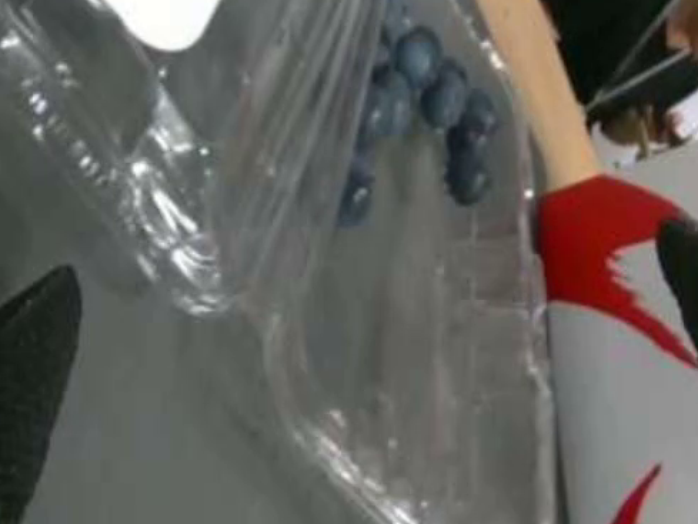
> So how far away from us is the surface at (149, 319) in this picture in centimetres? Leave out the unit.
14.9
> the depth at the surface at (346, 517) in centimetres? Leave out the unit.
20.4
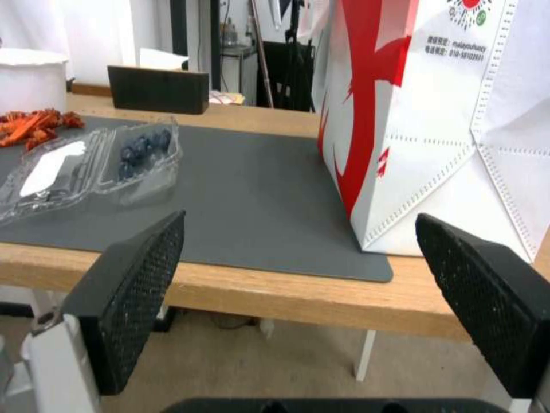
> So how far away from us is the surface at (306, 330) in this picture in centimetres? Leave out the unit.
125.4
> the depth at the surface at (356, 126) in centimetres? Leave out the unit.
31.1
